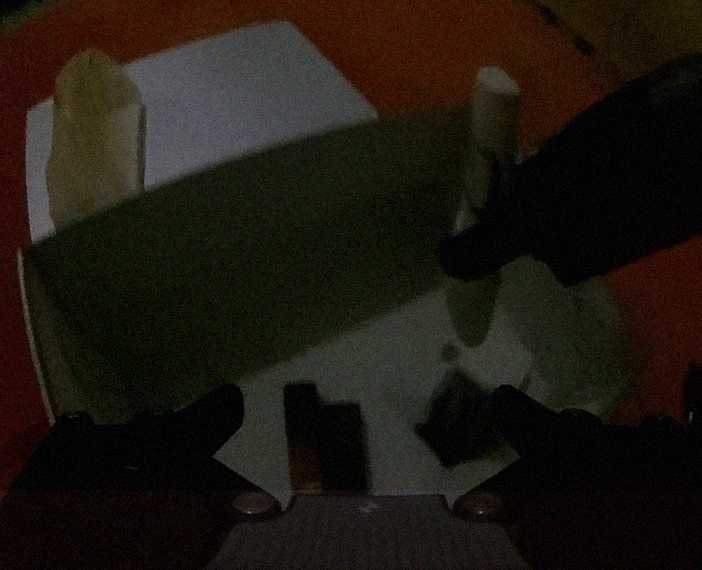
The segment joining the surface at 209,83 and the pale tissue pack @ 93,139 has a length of 13.6 cm.
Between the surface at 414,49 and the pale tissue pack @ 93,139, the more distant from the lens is the surface at 414,49.
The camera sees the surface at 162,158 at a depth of 29.2 cm.
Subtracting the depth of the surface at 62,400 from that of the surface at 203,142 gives 14.1 cm.
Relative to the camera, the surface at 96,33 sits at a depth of 39.7 cm.
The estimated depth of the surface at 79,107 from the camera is 24.3 cm.
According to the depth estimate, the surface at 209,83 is 33.7 cm from the camera.
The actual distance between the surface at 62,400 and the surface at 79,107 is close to 24.1 cm.
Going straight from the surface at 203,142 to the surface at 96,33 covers 38.4 cm.
